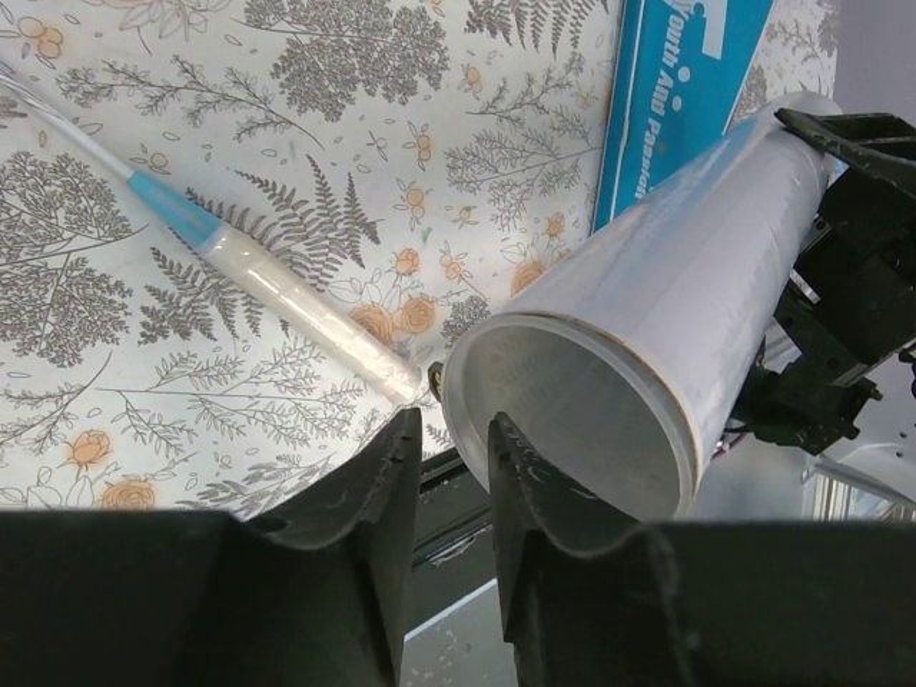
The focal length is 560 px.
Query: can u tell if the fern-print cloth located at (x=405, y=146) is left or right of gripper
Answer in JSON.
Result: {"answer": "left"}
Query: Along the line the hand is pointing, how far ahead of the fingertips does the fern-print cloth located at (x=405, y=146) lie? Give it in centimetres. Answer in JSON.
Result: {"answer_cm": 25.9}
